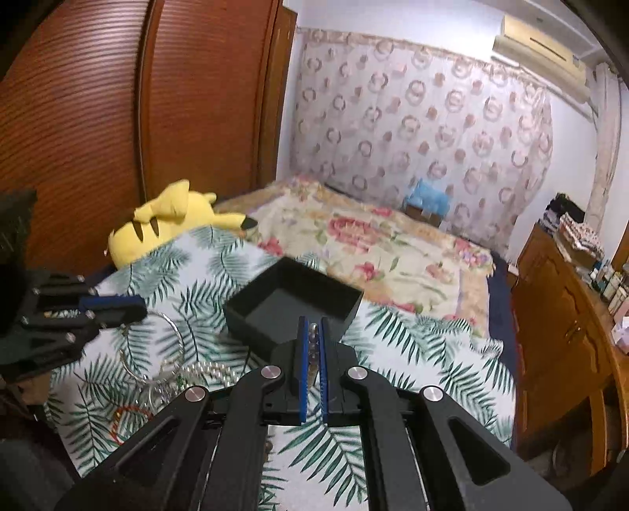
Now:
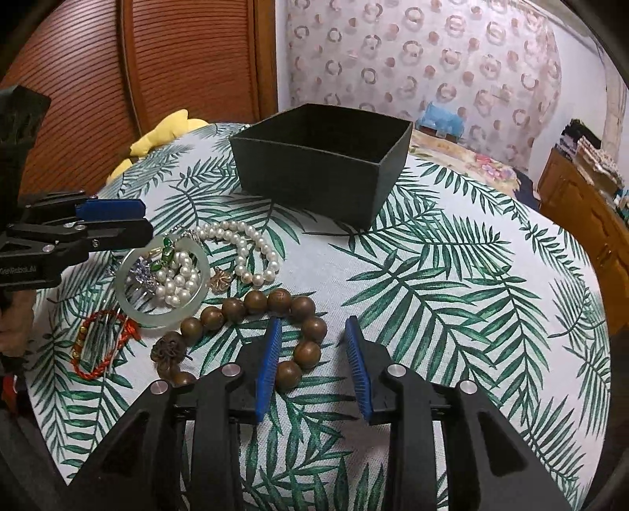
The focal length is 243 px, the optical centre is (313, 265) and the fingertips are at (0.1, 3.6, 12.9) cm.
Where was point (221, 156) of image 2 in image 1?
[214, 283]
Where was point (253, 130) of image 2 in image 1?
[238, 298]
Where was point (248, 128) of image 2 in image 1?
[234, 296]
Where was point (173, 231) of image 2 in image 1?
[179, 358]
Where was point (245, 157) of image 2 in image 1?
[231, 321]
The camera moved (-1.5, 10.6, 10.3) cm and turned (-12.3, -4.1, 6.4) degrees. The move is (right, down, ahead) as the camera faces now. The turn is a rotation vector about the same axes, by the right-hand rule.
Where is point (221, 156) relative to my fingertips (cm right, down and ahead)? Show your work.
Same point in image 1: (214, 283)
Lens distortion: too large to triangulate
Estimated depth ≈ 27.5 cm
Right of the camera ≈ -11.9 cm
Down from the camera ≈ -14.0 cm
From the fingertips = (right, down, depth) - fingertips = (-11.9, -14.0, 27.5) - (0.1, 3.6, 12.9) = (-12.0, -17.6, 14.6) cm
Between the fingers? no
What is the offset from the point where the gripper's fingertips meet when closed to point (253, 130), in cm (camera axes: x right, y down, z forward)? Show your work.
Same point in image 1: (238, 298)
Lens distortion: too large to triangulate
Estimated depth ≈ 19.3 cm
Right of the camera ≈ -5.5 cm
Down from the camera ≈ -12.3 cm
From the fingertips = (right, down, depth) - fingertips = (-5.5, -12.3, 19.3) - (0.1, 3.6, 12.9) = (-5.6, -15.9, 6.4) cm
Between the fingers? no
